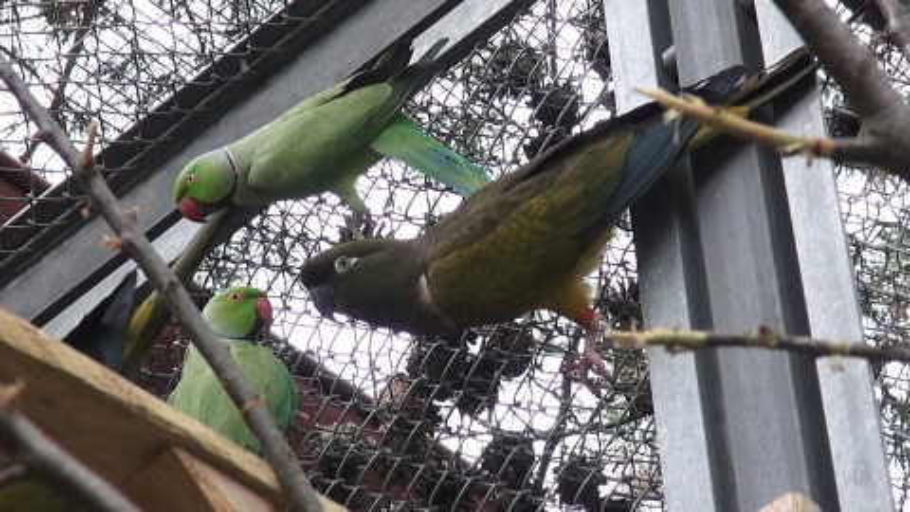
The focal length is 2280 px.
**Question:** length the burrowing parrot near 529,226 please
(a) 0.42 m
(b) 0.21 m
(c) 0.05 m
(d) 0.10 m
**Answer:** a

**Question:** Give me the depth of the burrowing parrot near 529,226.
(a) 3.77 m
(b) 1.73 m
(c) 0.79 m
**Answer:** b

